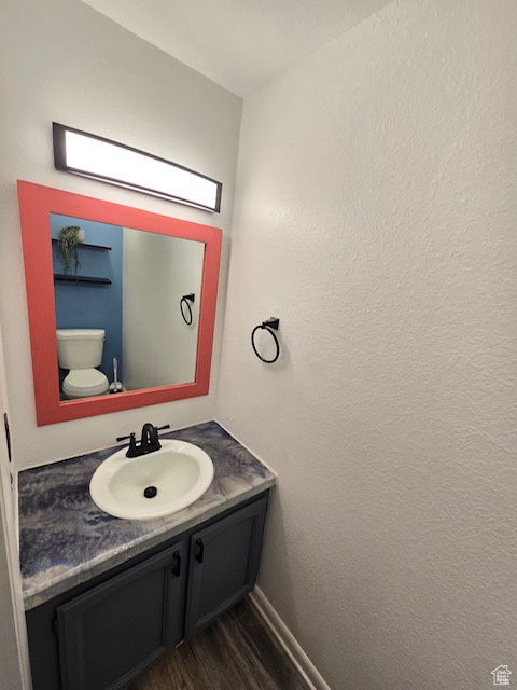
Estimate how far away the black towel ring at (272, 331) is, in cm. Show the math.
Edges: (271, 317), (272, 364)
Physical size ~ 20.1 cm
Size in pixels = sqrt((272 - 271)**2 + (364 - 317)**2) = 47 px
Focal length ~ 270 px
Depth = focal length * physical size / size in pixels = 270 * 20.1 / 47 = 115.5 cm
